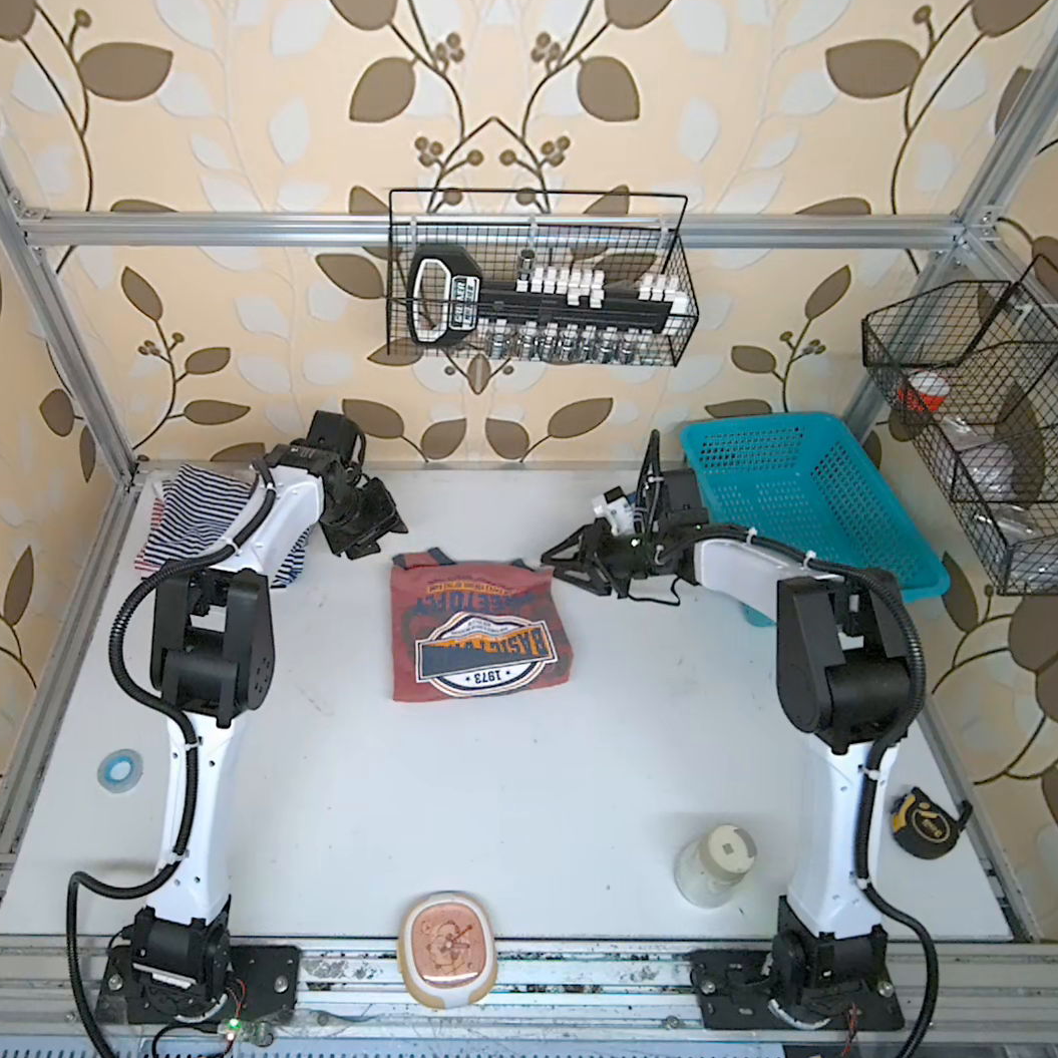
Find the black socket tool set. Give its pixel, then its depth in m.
(548, 313), 0.845 m
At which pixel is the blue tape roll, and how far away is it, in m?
(122, 769), 0.903 m
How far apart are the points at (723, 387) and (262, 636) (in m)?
0.839
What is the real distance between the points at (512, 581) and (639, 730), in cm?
25.3
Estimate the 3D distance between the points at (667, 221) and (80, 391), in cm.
86.4
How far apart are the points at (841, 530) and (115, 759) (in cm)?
107.8
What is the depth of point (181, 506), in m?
1.081
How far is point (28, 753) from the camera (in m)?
0.971
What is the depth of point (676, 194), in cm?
90.4
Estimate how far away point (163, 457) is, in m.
1.264
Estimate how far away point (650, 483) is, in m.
0.893
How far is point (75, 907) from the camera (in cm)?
76.8
